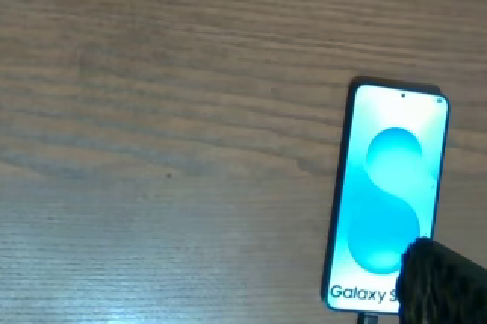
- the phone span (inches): 6.3
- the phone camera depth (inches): 13.5
